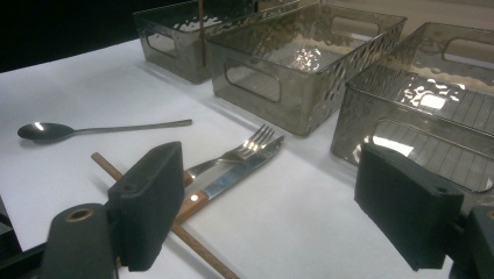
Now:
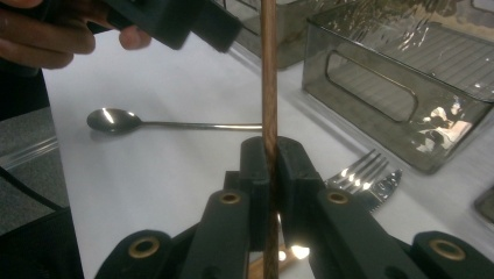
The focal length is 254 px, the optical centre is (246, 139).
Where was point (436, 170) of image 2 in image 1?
[308, 133]
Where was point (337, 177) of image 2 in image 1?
[240, 147]
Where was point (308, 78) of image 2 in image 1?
[216, 85]
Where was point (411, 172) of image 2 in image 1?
[293, 138]
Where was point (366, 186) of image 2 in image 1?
[260, 150]
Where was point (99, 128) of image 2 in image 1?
[32, 137]
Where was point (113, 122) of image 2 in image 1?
[45, 132]
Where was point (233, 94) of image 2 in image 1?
[157, 103]
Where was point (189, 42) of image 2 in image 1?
[119, 69]
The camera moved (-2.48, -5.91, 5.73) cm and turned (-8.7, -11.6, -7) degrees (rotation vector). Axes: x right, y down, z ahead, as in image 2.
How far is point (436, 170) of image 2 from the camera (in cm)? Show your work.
Match in image 1: (308, 133)
Lens distortion: small
Without the rotation = (308, 133) rotated by (8.7, 11.6, 7) degrees = (370, 104)
Parallax in x = 370 - 436 = -66 px
Pixels from centre = 370 - 246 = 124 px
Depth = (focal length * move right - pixels from centre * move ahead) / parallax = (254 * (-2.48) - 124 * 5.73) / (-66) = (-629.92 - 710.52) / (-66) = -1340.44 / (-66) = 20.3 cm
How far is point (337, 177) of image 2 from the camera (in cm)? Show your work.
Match in image 1: (240, 147)
Lens distortion: small
Without the rotation = (240, 147) rotated by (8.7, 11.6, 7) degrees = (293, 110)
Parallax in y = 110 - 177 = -67 px
Pixels from centre = 110 - 139 = -29 px
Depth = (focal length * move down - pixels from centre * move ahead) / parallax = (254 * (-5.91) - (-29) * 5.73) / (-67) = (-1501.14 - (-166.17)) / (-67) = -1334.97 / (-67) = 19.9 cm
